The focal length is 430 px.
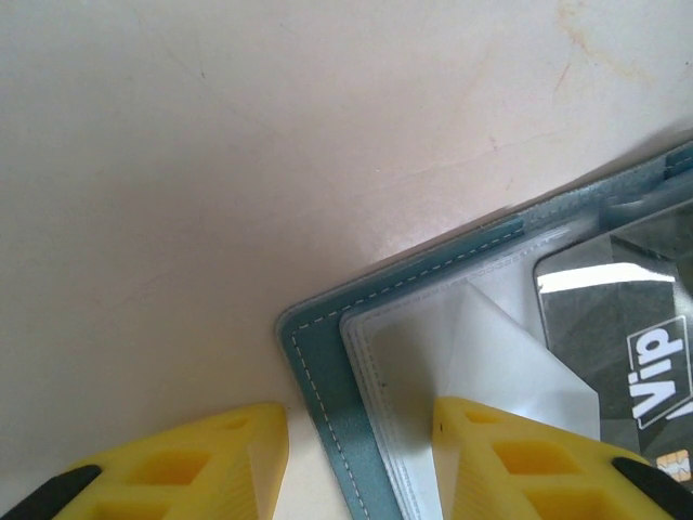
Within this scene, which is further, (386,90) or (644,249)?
(644,249)

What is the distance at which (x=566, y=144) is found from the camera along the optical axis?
0.095 m

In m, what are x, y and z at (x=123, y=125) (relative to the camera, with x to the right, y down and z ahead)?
(-0.034, -0.021, 0.065)

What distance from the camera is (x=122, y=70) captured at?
63 mm

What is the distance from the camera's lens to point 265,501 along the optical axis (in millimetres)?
83

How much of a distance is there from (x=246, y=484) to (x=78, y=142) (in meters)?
0.060

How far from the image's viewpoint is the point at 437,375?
9.7cm

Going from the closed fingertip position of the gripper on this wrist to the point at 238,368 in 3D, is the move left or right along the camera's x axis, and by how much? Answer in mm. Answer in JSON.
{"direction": "left", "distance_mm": 23}

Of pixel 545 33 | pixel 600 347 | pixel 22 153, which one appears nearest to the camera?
pixel 22 153

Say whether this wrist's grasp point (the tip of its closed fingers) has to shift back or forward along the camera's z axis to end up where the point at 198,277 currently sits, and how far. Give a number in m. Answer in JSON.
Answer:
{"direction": "back", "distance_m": 0.018}

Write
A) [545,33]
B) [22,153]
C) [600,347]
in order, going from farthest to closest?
[600,347] → [545,33] → [22,153]

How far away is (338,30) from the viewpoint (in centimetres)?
7.1

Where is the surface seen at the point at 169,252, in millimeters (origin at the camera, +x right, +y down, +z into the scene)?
(-30, -1, 73)

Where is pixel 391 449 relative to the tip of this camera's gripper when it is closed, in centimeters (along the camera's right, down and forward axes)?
(0.9, 1.0, 0.8)

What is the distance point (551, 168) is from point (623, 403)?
0.217 ft

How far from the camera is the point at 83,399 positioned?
75mm

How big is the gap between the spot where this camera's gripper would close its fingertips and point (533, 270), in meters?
0.052

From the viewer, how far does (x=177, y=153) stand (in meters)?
0.069

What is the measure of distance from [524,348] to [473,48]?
67mm

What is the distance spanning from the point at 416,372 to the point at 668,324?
0.069m

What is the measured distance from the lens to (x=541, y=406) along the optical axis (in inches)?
4.12

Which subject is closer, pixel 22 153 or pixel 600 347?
pixel 22 153

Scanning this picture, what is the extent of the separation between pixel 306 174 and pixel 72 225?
0.128ft

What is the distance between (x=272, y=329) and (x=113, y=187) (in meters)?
0.038

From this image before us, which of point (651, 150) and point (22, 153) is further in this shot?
point (651, 150)

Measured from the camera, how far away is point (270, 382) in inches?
3.44

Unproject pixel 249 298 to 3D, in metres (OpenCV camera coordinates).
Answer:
(-0.018, 0.007, 0.080)
